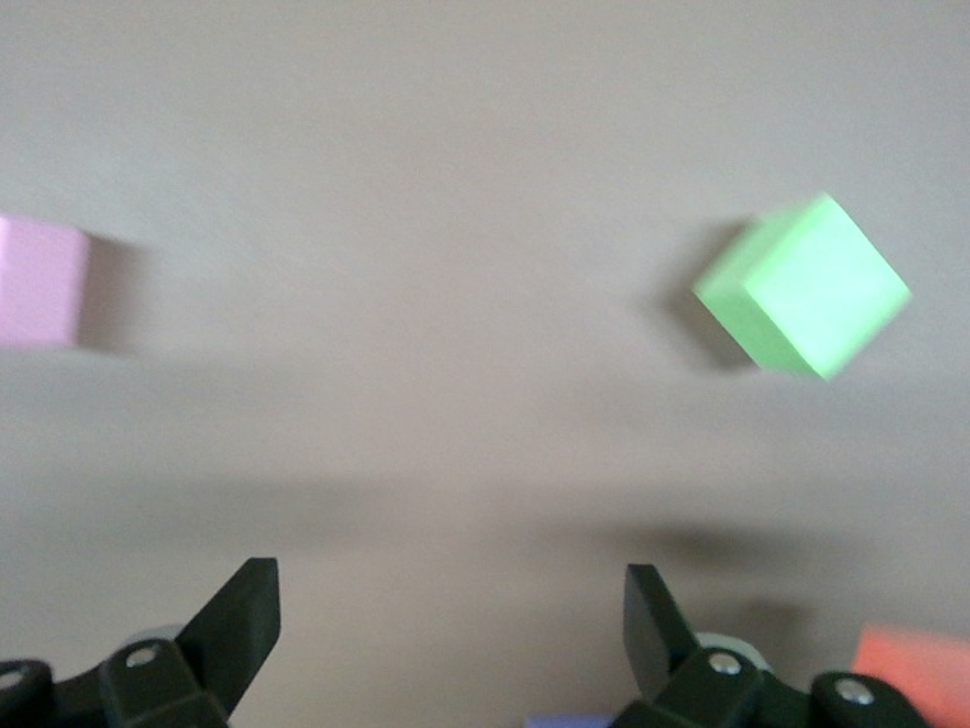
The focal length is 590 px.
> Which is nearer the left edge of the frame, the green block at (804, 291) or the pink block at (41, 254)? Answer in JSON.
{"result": "the pink block"}
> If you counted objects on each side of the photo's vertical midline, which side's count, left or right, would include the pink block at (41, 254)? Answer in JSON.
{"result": "left"}
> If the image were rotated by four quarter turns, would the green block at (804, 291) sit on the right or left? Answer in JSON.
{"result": "right"}
